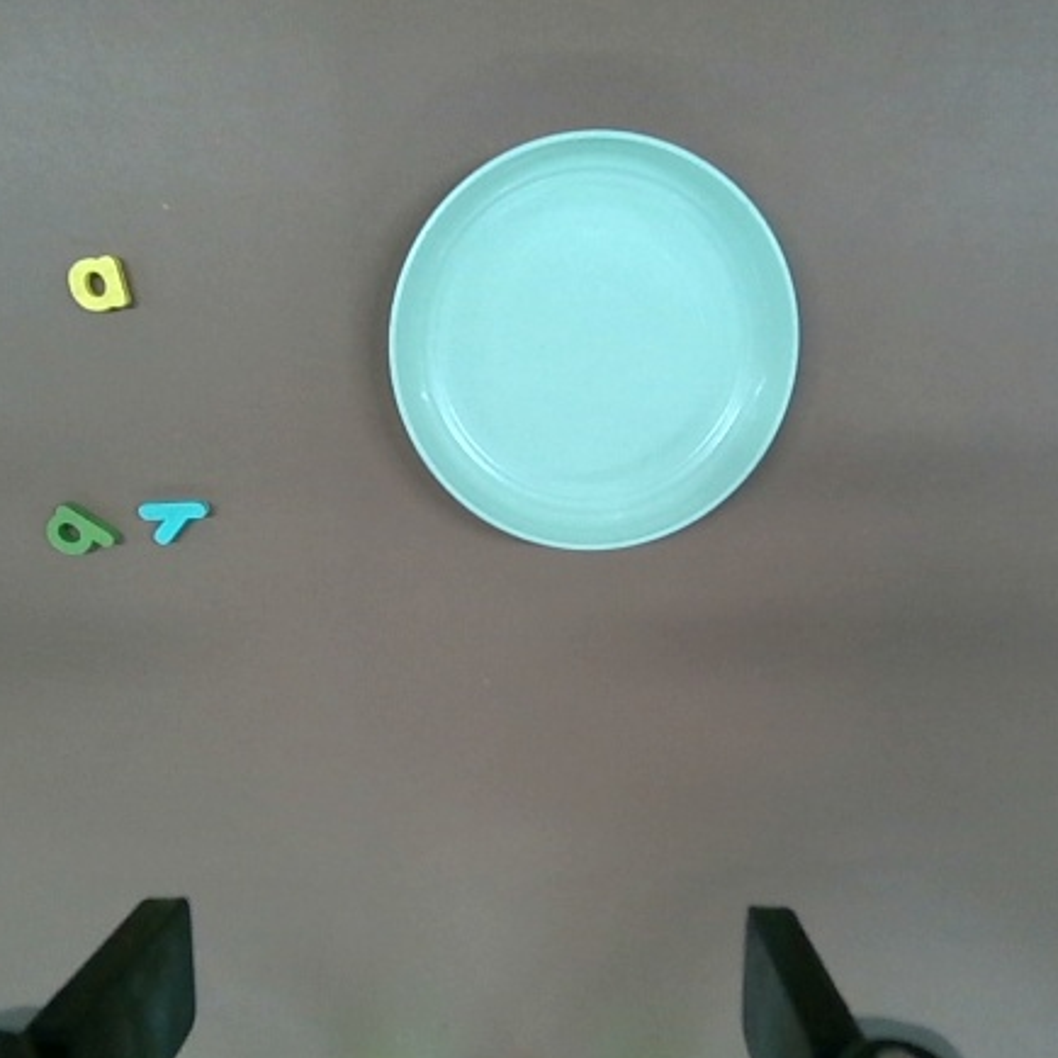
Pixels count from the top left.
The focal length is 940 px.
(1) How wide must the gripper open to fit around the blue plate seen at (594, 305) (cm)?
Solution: 19.7 cm
